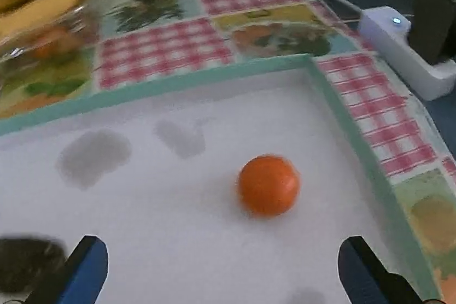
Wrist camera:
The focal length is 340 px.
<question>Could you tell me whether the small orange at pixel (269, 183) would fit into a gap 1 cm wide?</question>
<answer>nope</answer>
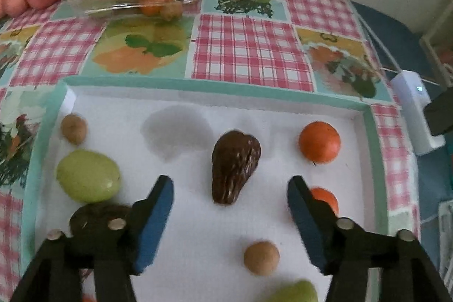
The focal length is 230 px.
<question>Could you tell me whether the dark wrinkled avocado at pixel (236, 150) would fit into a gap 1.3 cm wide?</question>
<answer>nope</answer>
